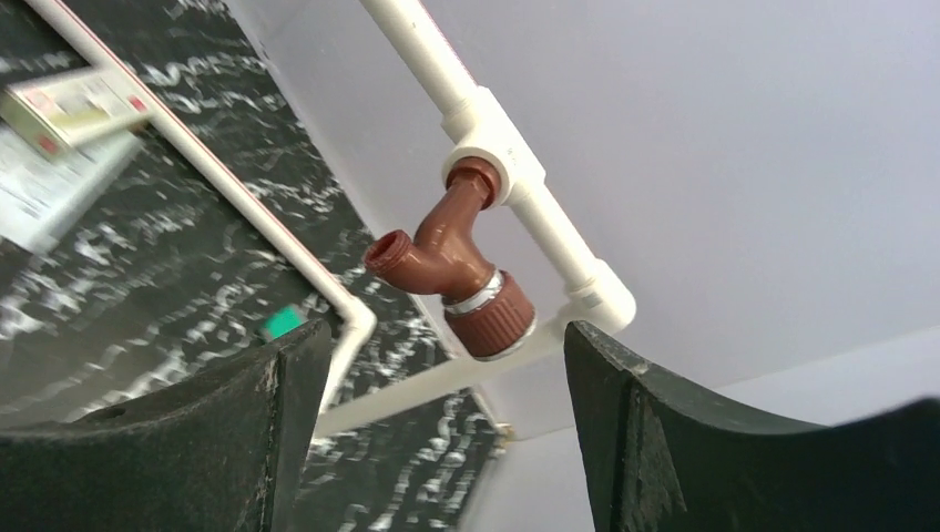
I'd like the distance from the camera to the dark reddish-brown faucet. No need to be exact. -> About 7 in
